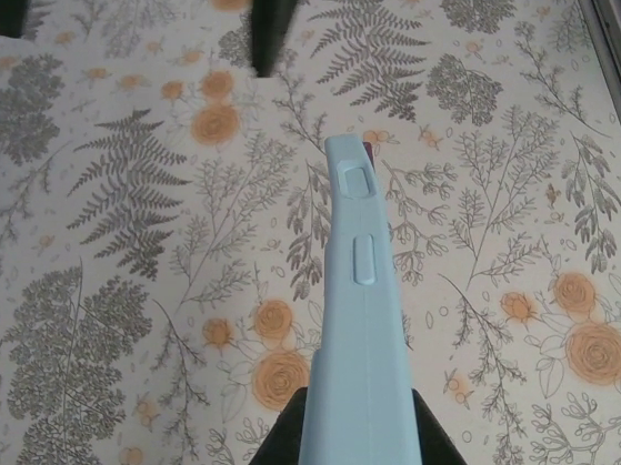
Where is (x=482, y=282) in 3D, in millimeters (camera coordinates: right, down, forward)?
(117, 34, 318)

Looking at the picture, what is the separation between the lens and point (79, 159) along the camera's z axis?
0.412 m

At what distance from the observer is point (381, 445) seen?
0.062m

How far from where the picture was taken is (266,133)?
15.50 inches

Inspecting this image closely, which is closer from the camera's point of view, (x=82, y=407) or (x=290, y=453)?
(x=290, y=453)

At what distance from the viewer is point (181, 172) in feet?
1.284

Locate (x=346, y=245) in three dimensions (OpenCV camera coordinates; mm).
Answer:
(7, 3, 95)

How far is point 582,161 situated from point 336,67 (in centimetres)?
21.1

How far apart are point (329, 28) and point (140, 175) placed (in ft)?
0.677

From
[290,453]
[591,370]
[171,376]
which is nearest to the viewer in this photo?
[290,453]

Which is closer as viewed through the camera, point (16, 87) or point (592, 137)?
point (592, 137)

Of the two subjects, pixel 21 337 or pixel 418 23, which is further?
pixel 418 23

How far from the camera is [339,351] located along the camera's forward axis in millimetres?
74

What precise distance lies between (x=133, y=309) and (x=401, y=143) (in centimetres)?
23.3

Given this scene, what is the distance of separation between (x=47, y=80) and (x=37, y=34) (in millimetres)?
61

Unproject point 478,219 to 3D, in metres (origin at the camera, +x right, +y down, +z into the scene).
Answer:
(0.120, -0.010, 0.337)

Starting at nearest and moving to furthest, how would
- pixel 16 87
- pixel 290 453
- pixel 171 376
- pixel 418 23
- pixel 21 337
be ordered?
pixel 290 453, pixel 171 376, pixel 21 337, pixel 418 23, pixel 16 87

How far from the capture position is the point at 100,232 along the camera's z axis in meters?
0.381

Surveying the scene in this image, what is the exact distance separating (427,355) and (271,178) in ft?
0.577

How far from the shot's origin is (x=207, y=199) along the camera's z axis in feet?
1.239

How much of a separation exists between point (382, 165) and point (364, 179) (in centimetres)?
25.1

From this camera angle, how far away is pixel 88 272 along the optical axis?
14.52 inches

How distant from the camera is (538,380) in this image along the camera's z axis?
0.946 feet
